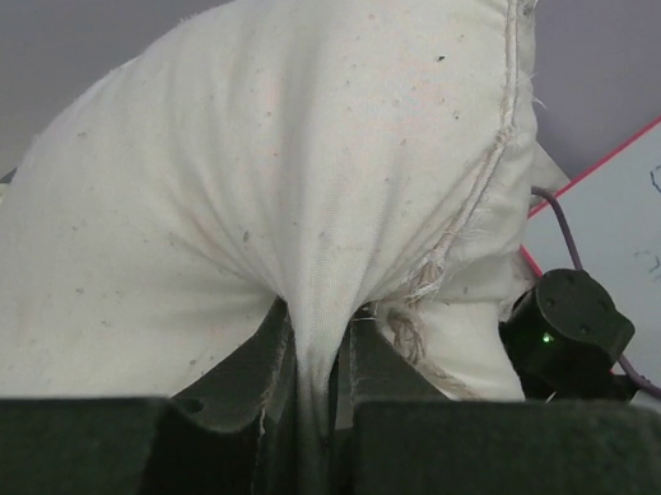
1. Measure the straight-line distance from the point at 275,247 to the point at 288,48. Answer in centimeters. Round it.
6 centimeters
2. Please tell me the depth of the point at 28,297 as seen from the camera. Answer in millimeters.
173 millimeters
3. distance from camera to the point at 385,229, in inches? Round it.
5 inches
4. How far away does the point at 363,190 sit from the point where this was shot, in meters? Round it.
0.13 meters
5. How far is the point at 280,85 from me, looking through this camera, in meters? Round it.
0.14 meters
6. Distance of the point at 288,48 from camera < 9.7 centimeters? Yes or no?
no
